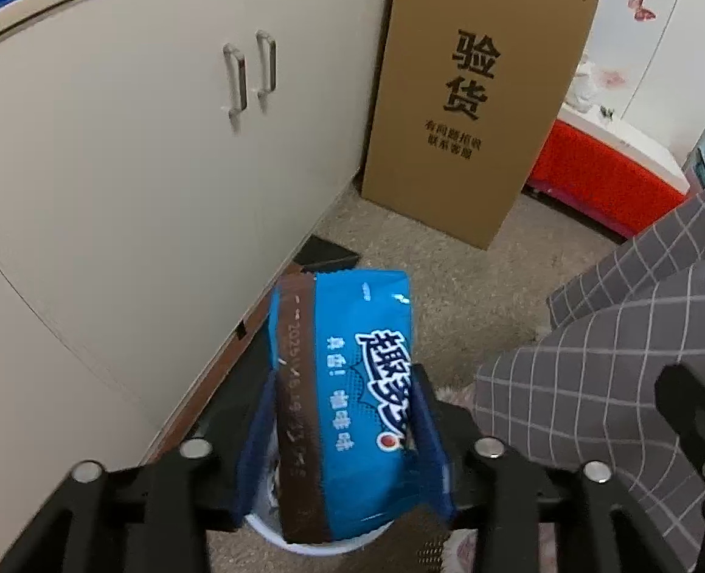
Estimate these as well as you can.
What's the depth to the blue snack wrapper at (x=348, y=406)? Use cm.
10.4 centimetres.
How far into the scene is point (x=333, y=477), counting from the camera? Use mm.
94 millimetres.
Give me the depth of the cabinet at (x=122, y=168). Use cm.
31.8 centimetres.
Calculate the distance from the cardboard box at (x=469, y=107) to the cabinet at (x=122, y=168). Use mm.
776 millimetres.
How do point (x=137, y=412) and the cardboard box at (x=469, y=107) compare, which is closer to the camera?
Point (x=137, y=412).
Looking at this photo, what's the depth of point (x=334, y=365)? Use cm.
11.1 centimetres.
